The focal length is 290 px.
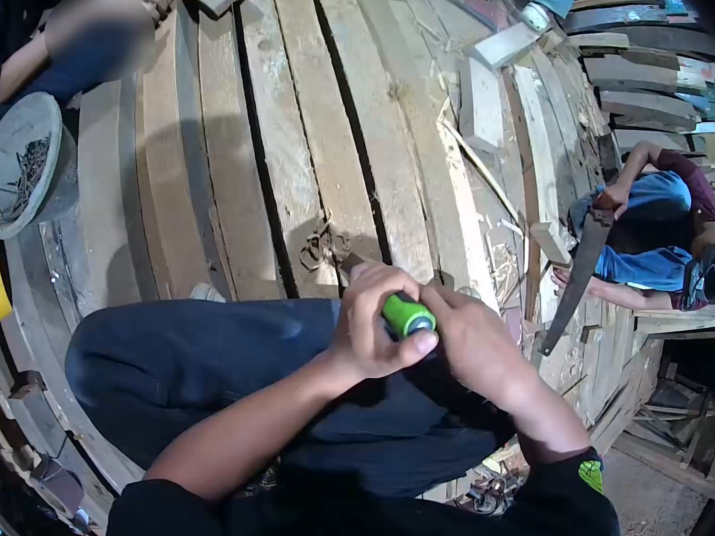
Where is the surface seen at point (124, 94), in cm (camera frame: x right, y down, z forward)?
(-45.2, -35.4, 35.2)

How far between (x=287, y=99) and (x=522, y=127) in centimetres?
63.8

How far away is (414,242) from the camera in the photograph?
48.9cm

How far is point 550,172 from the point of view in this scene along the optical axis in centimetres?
66.3

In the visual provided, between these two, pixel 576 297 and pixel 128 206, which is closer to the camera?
pixel 128 206

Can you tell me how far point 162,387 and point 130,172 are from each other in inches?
17.46

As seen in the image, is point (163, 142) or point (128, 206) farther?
point (128, 206)

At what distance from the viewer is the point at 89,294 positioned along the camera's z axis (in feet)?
1.45

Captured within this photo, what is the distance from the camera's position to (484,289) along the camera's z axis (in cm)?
66.1

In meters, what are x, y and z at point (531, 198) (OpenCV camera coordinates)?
(0.479, -0.190, 0.673)

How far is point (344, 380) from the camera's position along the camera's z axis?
0.26 m

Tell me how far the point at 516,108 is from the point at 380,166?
1.812ft

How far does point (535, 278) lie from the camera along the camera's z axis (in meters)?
0.69

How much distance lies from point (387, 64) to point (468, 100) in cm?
24.9

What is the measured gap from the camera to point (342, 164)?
17.47 inches

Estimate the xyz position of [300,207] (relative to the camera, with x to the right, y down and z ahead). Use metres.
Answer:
(-0.088, -0.096, 0.443)

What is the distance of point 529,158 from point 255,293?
751 mm

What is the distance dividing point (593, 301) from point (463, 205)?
76.4 centimetres

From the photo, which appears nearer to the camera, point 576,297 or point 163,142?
point 163,142

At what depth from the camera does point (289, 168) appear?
0.43 meters

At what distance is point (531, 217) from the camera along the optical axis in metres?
0.68
